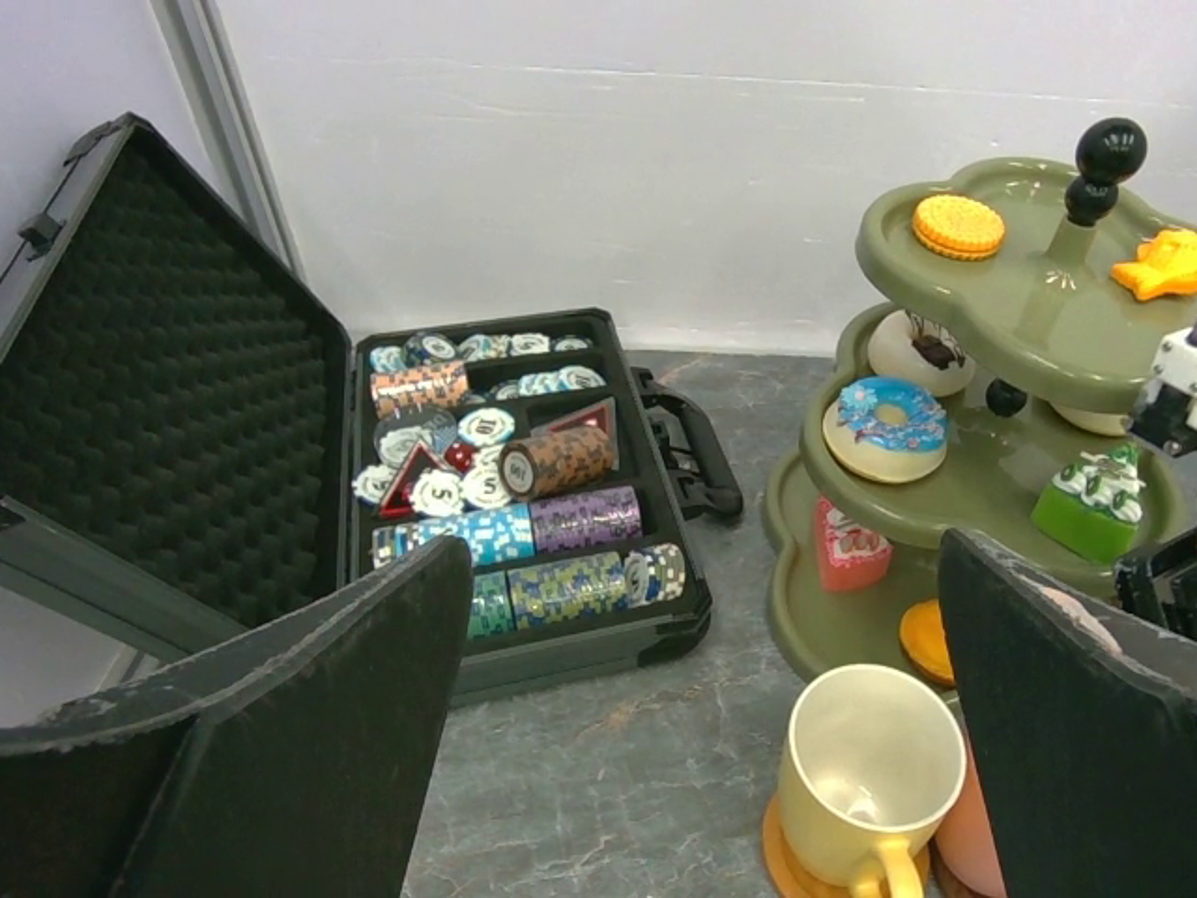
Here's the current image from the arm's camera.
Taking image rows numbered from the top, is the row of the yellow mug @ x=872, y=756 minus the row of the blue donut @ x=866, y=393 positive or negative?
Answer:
Positive.
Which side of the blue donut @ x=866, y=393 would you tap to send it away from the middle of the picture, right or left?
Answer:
Left.
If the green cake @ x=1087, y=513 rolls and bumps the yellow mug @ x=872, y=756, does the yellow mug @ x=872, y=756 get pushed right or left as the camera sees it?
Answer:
Left.
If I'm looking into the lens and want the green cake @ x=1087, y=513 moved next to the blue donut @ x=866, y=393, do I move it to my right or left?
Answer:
Right.
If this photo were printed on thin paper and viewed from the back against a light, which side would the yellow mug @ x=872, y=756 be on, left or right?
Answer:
Left.
